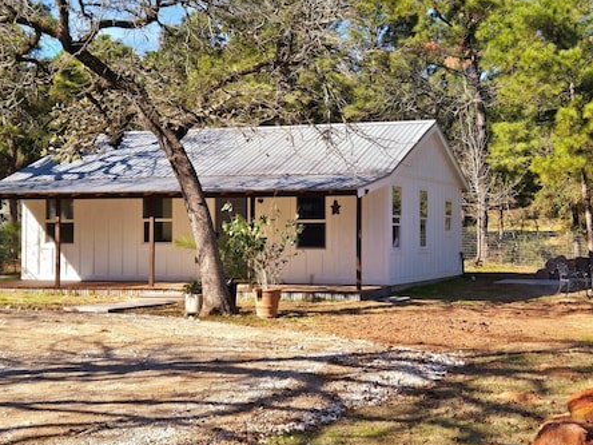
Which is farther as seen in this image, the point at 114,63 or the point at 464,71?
the point at 464,71

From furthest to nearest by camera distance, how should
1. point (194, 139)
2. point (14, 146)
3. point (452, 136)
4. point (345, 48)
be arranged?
point (452, 136), point (14, 146), point (194, 139), point (345, 48)

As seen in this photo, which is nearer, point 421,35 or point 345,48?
point 345,48

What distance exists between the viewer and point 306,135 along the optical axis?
21.1 metres

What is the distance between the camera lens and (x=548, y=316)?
47.9 feet

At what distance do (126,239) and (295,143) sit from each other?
4682 millimetres

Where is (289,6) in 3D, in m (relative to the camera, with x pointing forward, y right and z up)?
(13.51, -0.12, 3.48)

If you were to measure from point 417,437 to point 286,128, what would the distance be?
1585 centimetres

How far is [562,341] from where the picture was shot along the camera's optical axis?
1115 centimetres

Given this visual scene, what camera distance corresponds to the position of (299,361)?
31.6 ft

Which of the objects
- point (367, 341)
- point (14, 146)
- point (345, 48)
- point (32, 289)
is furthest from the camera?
point (14, 146)

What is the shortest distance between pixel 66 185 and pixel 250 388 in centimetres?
1276

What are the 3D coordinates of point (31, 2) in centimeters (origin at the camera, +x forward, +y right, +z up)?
(1279, -404, 336)

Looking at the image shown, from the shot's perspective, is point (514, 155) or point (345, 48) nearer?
point (345, 48)

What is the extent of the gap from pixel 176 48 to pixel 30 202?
8284mm

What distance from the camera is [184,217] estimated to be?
64.4ft

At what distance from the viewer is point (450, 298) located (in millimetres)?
17485

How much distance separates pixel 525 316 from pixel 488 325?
5.57ft

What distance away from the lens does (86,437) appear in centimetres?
627

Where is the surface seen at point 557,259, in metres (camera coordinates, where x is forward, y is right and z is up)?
(23.05, 7.09, -1.01)

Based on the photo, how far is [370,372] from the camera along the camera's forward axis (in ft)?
29.3

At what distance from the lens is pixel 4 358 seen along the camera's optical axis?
9852 millimetres

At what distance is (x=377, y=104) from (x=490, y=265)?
6.86m
